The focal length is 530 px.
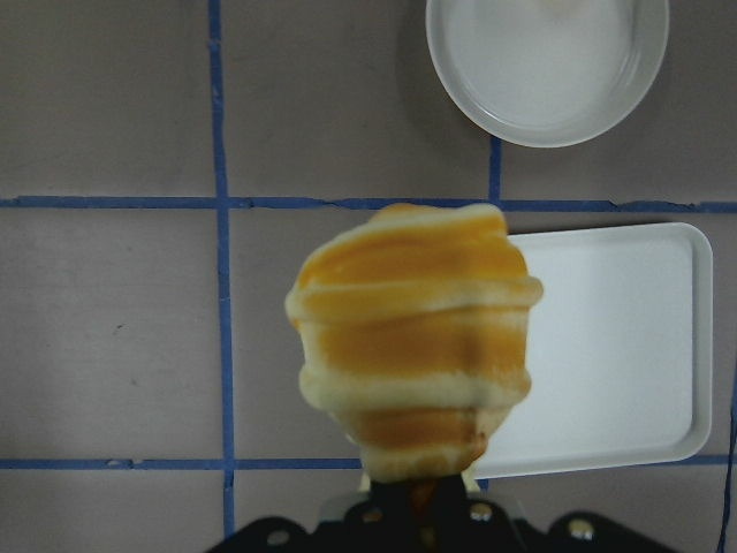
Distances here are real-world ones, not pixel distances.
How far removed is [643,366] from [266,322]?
0.349 meters

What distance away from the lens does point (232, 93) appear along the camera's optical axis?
0.452m

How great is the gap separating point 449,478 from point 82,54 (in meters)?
0.471

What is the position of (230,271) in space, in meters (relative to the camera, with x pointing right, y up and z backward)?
(-0.128, 0.001, -0.472)

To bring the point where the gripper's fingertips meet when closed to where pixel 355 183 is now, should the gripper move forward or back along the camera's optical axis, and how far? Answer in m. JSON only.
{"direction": "forward", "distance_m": 0.306}

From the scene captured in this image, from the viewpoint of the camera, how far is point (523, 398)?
0.144m

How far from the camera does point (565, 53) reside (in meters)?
0.454

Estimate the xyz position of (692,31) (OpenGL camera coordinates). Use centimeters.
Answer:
(27.5, 20.9, -45.8)

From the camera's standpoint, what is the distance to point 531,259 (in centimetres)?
47.6

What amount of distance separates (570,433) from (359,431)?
423 mm

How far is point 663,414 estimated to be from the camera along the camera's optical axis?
50.0 cm

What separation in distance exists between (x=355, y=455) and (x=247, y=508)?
11.4 cm

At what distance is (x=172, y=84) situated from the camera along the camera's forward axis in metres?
0.450

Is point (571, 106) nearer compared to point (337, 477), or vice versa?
point (571, 106)

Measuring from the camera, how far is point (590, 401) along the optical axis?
496 millimetres

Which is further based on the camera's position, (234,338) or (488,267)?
(234,338)

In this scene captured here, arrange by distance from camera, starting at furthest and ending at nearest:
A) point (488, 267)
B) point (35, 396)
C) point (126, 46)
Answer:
point (35, 396) > point (126, 46) > point (488, 267)

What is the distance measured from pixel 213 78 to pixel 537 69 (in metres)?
0.276

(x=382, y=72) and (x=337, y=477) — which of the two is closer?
(x=382, y=72)

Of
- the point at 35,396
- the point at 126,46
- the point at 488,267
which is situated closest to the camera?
the point at 488,267

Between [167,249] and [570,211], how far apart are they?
358mm

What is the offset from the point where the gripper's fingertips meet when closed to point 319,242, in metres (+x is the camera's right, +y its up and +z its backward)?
(-0.060, 0.087, -0.311)

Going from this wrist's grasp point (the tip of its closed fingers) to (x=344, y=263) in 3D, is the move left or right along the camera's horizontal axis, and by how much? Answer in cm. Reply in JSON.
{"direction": "left", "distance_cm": 1.9}

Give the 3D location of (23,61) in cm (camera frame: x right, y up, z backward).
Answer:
(-29.5, 17.8, -44.4)

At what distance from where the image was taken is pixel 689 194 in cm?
47.6

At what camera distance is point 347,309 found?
0.137m

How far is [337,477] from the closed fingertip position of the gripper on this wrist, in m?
0.367
